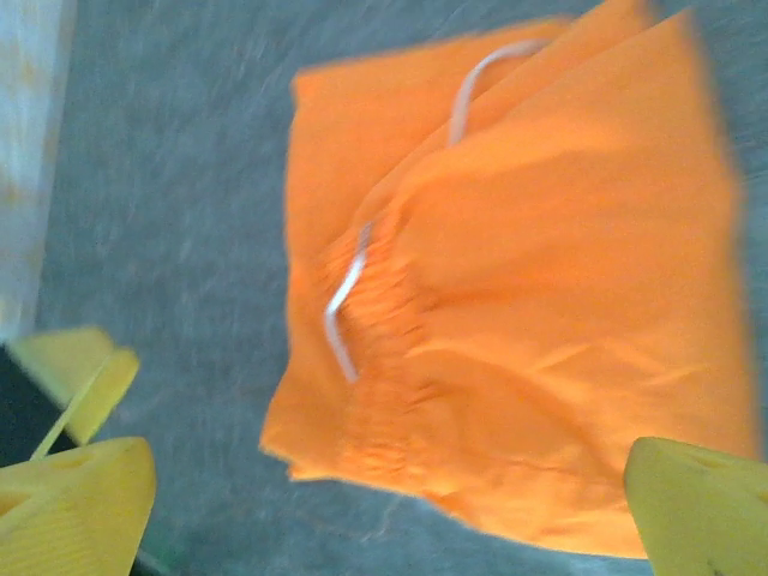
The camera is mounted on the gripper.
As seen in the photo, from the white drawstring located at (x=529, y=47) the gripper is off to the left.
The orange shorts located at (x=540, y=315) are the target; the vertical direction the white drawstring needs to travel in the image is down.
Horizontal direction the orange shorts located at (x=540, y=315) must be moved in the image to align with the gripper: left.
